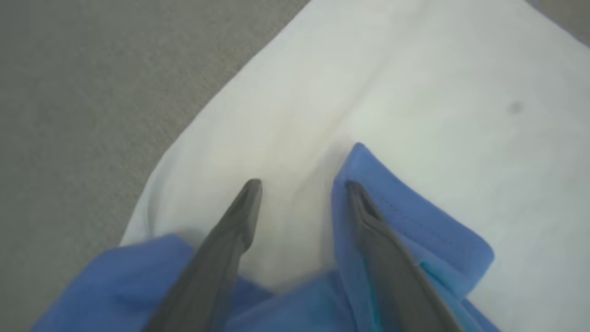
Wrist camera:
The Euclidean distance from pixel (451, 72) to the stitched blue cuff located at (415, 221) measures 8.4 cm.
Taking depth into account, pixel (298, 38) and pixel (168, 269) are 12.8 cm apart.
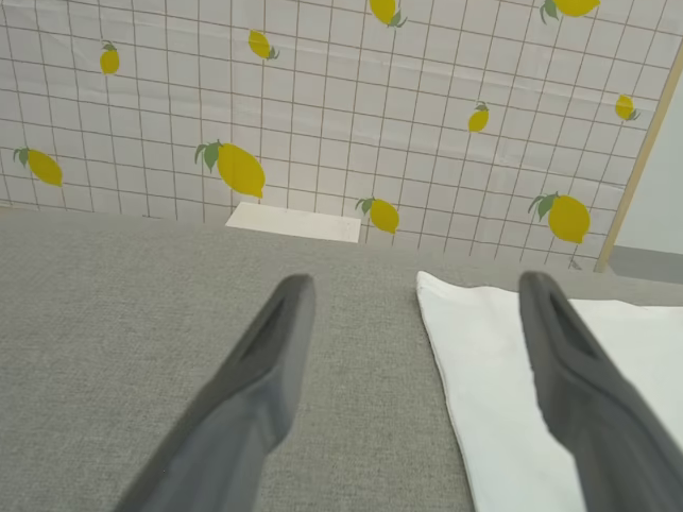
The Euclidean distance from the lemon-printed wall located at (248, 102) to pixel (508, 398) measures 71.2 cm.
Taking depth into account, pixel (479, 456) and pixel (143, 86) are 81.4 cm apart.
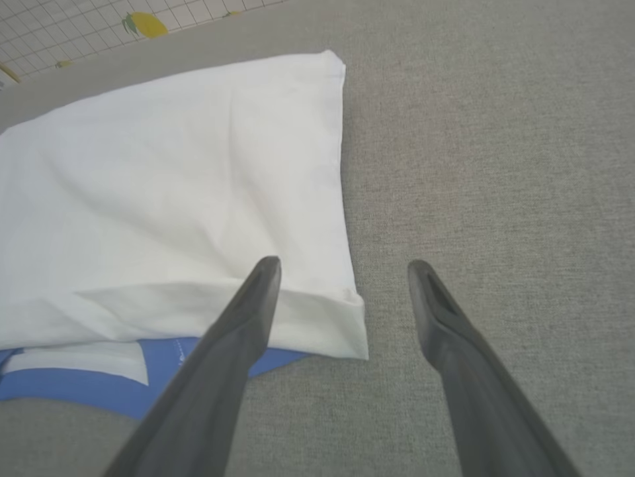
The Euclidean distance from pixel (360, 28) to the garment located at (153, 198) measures 23.0 cm.
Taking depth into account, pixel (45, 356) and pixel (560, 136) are 34.1 cm apart.
